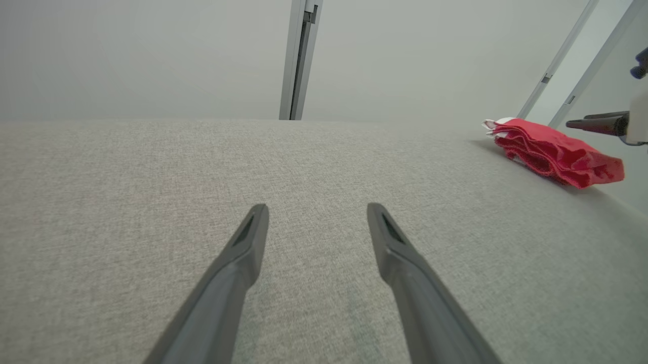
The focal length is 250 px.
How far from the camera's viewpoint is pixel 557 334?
0.459 feet

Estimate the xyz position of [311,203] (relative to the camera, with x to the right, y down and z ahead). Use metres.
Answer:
(-0.009, 0.020, 0.185)

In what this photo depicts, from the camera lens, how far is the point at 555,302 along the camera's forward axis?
15.9 cm

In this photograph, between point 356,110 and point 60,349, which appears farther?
point 356,110

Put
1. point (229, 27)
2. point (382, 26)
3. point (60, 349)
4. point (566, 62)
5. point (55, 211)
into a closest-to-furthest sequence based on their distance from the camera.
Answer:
point (60, 349) < point (55, 211) < point (229, 27) < point (382, 26) < point (566, 62)

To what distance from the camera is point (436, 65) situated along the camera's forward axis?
0.745 m

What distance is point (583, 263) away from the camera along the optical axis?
19.8 cm

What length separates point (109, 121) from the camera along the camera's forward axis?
10.12 inches

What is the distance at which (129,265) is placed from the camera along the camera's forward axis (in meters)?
0.120

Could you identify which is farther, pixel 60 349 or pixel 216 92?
pixel 216 92

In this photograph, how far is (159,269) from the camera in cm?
12.1

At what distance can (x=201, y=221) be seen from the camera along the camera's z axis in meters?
0.151

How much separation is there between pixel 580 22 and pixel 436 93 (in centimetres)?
62.2

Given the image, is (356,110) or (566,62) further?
(566,62)

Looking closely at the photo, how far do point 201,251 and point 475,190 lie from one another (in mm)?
256

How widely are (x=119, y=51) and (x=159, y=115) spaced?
132 millimetres

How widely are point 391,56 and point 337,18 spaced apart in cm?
18.8

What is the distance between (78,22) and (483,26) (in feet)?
3.131

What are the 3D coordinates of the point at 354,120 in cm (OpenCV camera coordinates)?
(9.2, -16.9, 75.4)

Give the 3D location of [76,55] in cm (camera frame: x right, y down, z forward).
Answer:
(-42.7, -21.0, 40.9)

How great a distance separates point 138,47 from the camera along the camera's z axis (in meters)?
0.441

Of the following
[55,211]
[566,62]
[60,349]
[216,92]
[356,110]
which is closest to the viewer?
[60,349]

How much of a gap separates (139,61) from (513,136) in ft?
2.134
